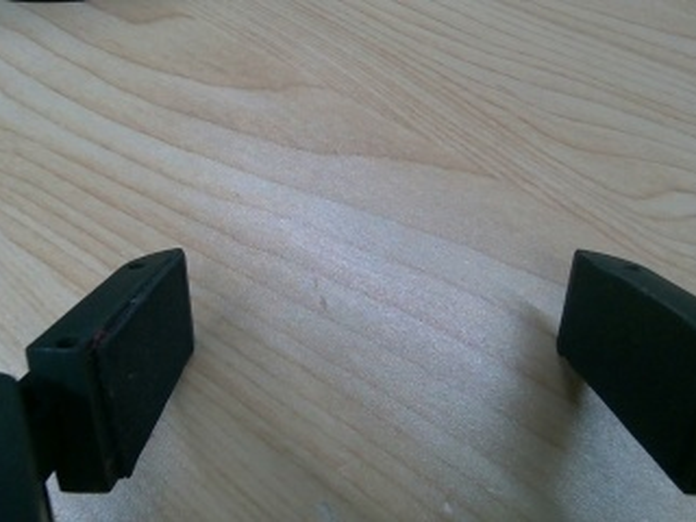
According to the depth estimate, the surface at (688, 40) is 0.147 m from the camera.
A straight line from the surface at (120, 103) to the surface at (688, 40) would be 0.171 m long.
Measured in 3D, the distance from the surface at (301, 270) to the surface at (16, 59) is 0.113 m.
